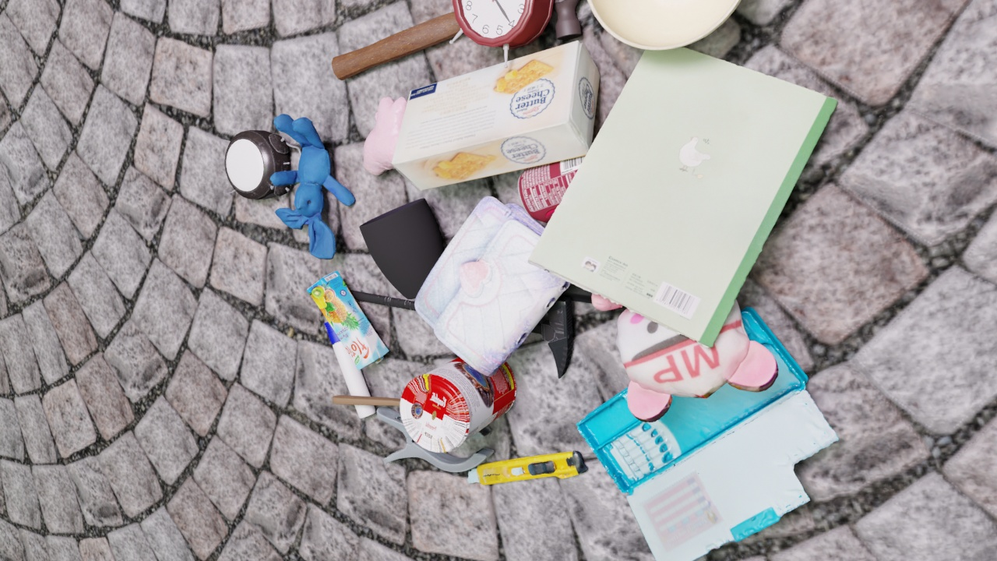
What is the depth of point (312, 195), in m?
0.862
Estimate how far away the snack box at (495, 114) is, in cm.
73.7
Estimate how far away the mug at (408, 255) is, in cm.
84.3
